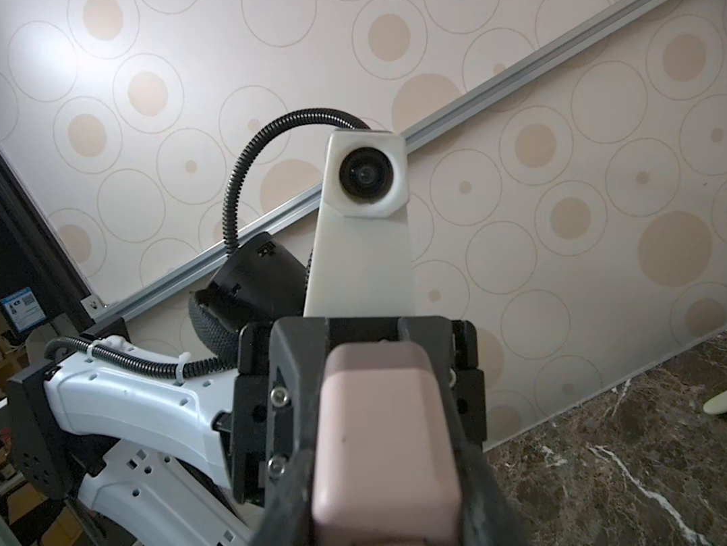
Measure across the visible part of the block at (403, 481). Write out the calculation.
Real size ≈ 2.5 cm
Edge pixels: (313, 481), (460, 481)
Size in pixels = 460 - 313 = 147 px
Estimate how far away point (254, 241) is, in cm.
28.1
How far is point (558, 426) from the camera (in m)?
0.62
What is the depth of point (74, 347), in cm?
37.4
